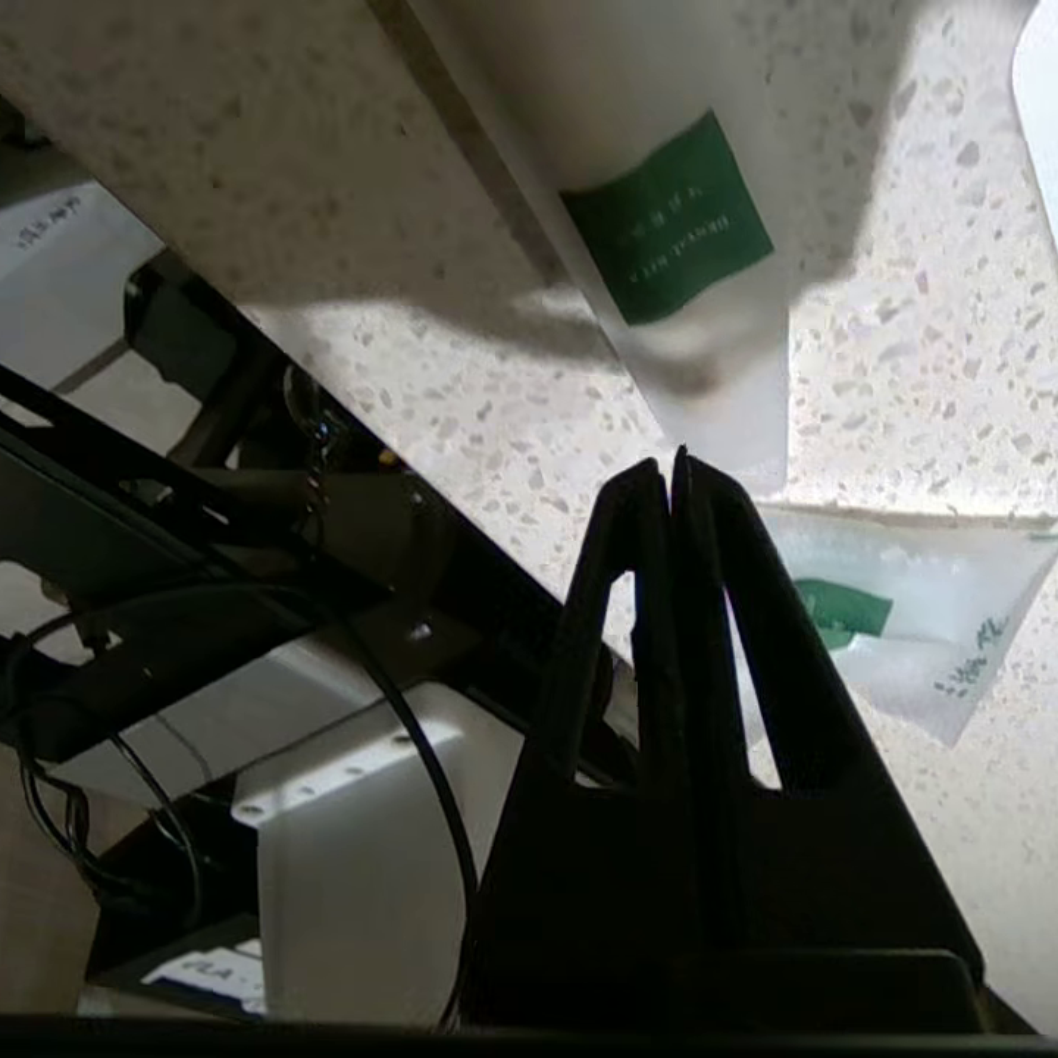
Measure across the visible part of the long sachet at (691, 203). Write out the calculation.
Physical span ≈ 3.9 cm
Edges: (560, 260), (784, 163)
Apparent span = √((784 − 560)² + (260 − 163)²) = 244 px
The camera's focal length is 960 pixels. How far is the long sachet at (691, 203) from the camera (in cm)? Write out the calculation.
Distance = focal length × physical span ÷ apparent span = 960 × 3.9 ÷ 244 = 15.3 cm
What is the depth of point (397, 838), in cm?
41.9
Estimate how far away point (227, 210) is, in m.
0.156
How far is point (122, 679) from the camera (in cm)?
36.3
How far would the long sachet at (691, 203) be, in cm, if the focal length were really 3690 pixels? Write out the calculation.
Distance = focal length × physical span ÷ apparent span = 3690 × 3.9 ÷ 244 = 59.0 cm
